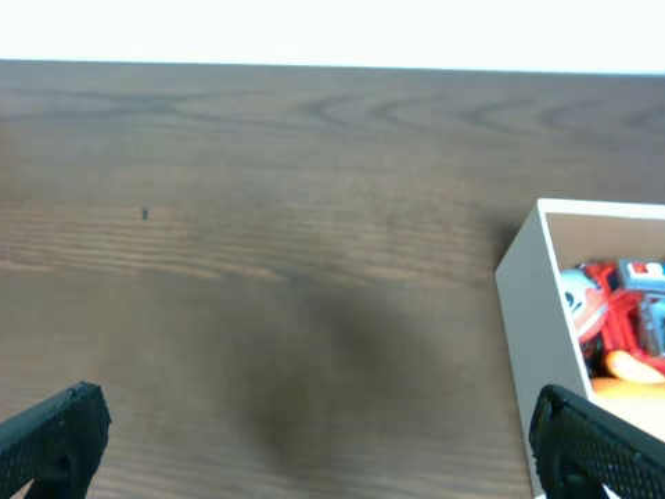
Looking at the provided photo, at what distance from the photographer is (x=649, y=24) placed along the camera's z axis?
56.0cm

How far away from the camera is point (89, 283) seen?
1.306 ft

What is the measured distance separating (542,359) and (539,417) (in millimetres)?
241

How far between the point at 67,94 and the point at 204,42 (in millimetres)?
189

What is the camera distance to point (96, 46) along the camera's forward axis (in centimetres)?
58.9

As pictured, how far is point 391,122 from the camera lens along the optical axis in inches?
21.30

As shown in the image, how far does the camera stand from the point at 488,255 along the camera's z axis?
0.431 meters

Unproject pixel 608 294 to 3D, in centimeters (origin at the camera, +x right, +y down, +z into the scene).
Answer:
(20.9, 3.4, 34.8)

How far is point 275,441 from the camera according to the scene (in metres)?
0.326

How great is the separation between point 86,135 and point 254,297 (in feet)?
1.006

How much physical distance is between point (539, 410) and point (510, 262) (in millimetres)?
305

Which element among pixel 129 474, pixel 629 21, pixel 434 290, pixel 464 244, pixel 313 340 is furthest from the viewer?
pixel 629 21

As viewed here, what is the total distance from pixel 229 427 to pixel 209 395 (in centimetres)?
3.0

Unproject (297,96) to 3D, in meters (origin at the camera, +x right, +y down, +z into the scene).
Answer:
(-0.045, -0.193, 0.566)

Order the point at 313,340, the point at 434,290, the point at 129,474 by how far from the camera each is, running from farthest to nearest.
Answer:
the point at 434,290 → the point at 313,340 → the point at 129,474

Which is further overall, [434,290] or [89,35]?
[89,35]

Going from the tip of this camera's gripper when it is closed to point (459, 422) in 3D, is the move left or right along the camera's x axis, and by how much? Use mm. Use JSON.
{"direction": "right", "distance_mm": 100}

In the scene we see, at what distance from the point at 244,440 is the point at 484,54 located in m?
0.543

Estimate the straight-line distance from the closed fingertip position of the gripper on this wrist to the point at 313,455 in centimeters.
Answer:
25.4

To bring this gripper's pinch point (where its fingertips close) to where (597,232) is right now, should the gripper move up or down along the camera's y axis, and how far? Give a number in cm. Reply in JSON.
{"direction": "up", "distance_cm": 4.7}

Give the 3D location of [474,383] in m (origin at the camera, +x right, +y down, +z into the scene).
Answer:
(0.111, 0.105, 0.358)

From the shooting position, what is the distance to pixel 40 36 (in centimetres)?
57.8

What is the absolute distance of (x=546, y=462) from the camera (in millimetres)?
90

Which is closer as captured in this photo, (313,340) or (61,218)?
(313,340)

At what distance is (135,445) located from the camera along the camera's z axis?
32.0cm

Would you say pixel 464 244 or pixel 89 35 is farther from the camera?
pixel 89 35

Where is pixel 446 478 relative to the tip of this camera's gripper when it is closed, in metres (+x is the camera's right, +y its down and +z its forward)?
(0.085, 0.127, 0.222)
